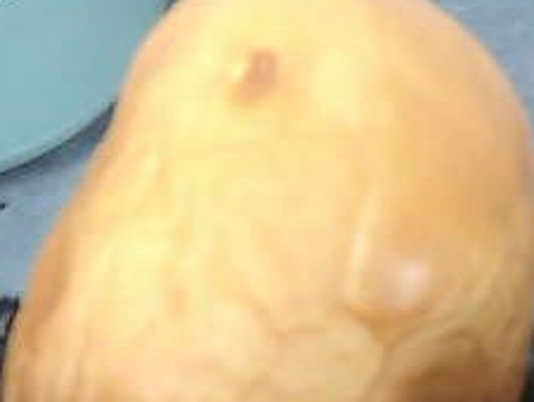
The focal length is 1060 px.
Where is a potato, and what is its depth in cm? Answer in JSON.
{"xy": [268, 358], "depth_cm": 8.5}
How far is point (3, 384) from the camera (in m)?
0.114
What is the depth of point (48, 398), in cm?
9.2
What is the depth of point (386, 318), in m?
0.087
